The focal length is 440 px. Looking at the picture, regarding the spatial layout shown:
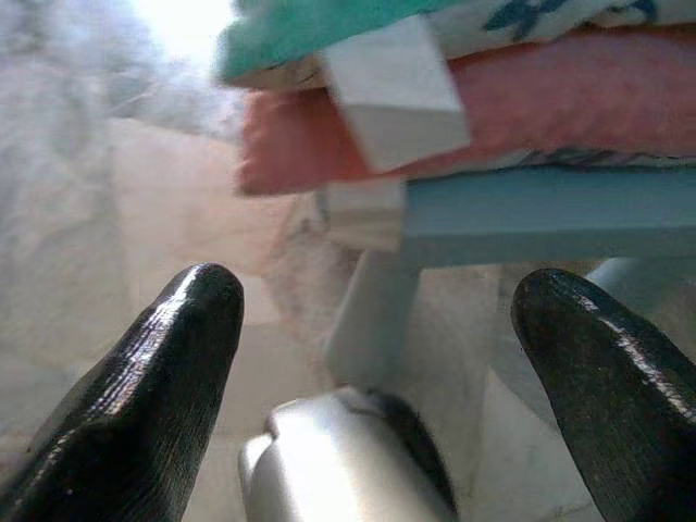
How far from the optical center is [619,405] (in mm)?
67

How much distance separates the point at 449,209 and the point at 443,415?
331mm

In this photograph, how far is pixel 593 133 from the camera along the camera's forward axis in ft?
0.861

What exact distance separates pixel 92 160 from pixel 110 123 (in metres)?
0.090

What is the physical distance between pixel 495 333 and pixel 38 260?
61.7 cm

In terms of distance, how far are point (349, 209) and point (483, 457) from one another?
38.3cm

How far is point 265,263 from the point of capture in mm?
612

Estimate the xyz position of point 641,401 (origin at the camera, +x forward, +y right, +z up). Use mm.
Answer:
(63, 41, -20)

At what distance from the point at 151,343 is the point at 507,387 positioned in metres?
0.557

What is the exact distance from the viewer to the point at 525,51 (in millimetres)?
229

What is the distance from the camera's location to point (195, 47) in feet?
2.829

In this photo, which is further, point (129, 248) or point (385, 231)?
point (129, 248)

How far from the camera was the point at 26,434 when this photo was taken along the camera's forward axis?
0.477m

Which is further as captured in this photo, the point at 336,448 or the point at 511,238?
the point at 511,238

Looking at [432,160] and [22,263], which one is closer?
[432,160]

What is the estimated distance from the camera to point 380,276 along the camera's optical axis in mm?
354

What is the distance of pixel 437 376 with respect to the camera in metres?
0.552

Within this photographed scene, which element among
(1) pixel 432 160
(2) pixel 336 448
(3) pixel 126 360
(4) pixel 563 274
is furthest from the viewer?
(1) pixel 432 160

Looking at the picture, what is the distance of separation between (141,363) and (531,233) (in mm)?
277

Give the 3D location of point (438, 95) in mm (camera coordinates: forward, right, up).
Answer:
(184, 36, 69)

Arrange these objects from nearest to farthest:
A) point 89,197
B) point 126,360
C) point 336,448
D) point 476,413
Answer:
point 126,360
point 336,448
point 476,413
point 89,197

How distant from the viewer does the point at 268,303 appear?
22.83 inches

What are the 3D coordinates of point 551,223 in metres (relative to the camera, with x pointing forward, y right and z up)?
(0.294, 0.133, 0.025)
